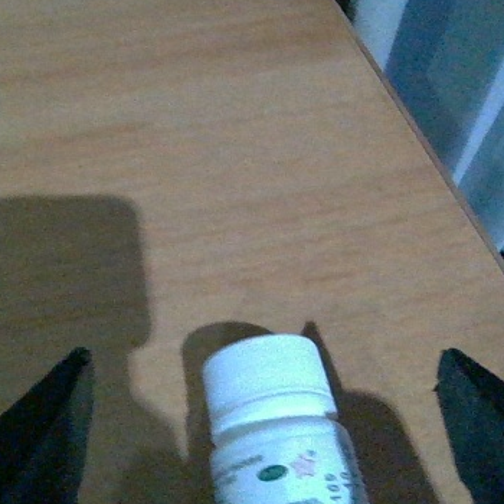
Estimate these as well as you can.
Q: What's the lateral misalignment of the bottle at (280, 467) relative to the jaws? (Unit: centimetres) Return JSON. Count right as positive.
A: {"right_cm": 0.5}
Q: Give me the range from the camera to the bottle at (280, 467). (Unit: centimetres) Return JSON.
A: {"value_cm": 11.2}
